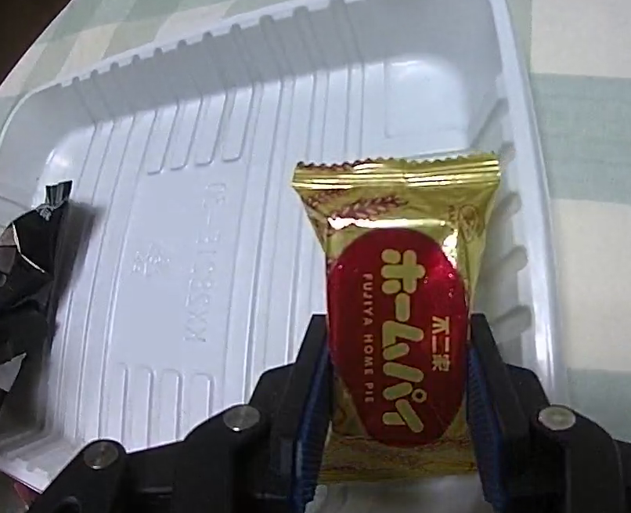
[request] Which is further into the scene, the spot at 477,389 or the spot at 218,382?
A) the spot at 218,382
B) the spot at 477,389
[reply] A)
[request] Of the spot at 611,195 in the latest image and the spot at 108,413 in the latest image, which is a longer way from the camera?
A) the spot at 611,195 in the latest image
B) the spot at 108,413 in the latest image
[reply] B)
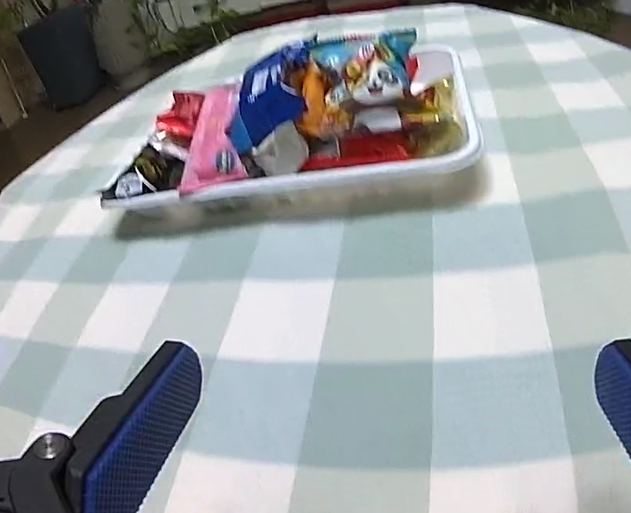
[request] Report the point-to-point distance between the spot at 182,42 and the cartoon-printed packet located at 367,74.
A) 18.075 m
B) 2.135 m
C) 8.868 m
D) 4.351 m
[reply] B)
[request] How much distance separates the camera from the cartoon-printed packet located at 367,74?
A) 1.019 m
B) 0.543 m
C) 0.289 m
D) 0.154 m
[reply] C)
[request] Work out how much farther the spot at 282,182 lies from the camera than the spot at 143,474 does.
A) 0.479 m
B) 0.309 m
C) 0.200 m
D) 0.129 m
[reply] C)
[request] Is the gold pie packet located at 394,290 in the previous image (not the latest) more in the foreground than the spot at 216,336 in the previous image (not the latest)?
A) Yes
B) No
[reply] A)
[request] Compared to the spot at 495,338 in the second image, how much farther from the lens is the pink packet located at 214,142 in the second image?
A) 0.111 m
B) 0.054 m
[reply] A)
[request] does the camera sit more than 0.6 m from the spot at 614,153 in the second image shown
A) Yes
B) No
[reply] B)
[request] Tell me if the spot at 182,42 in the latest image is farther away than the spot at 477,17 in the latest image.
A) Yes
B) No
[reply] A)
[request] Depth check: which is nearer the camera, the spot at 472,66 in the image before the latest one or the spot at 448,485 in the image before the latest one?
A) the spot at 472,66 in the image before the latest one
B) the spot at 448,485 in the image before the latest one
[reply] B)
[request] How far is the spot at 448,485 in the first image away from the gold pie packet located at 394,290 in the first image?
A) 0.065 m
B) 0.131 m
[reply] A)
